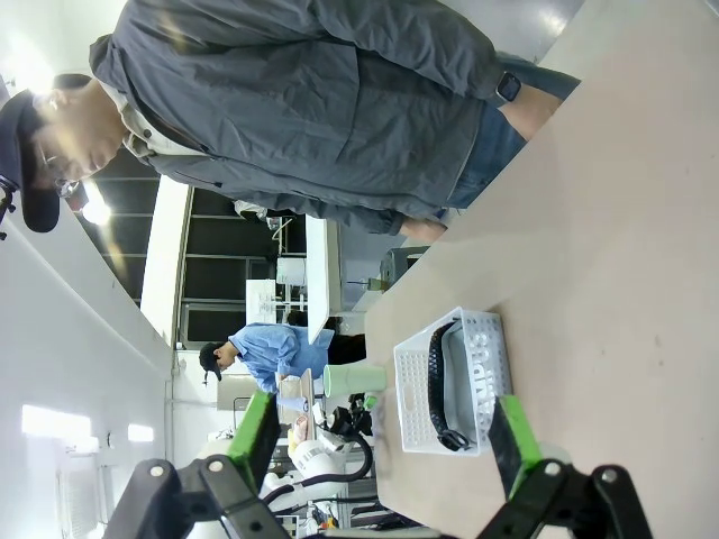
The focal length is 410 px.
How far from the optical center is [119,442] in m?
3.037

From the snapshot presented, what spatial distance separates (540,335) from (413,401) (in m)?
0.362

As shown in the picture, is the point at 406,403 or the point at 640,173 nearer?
the point at 640,173

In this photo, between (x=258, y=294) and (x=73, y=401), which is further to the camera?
(x=258, y=294)

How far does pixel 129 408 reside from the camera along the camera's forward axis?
3.421 metres

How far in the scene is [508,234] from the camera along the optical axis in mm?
565

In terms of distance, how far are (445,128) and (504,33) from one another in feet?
5.312

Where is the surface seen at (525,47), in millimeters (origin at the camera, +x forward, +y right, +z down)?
(1595, 775, -1081)

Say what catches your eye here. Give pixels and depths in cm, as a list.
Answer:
- basket (415, 387): 79.1 cm

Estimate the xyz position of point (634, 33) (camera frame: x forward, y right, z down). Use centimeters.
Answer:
(30.6, 29.2, -26.1)

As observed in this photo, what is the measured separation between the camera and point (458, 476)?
0.656 metres

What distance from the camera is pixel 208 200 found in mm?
5576

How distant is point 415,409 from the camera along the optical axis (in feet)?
2.533

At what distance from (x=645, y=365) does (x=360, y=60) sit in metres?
0.534

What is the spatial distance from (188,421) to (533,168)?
17.867 ft

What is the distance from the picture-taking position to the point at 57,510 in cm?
172.7

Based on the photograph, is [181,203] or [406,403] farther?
[181,203]

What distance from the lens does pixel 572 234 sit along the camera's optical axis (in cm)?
43.5
